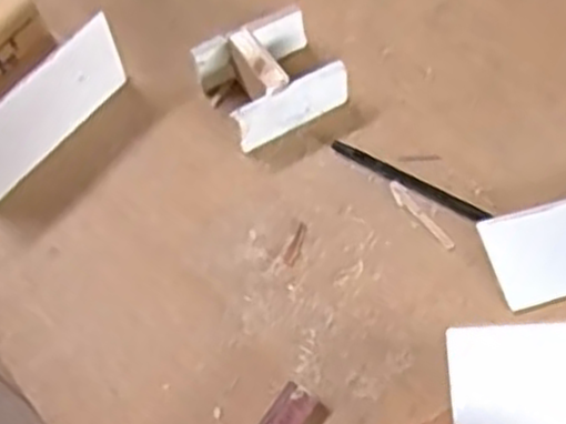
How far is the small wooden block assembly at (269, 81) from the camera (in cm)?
61.8
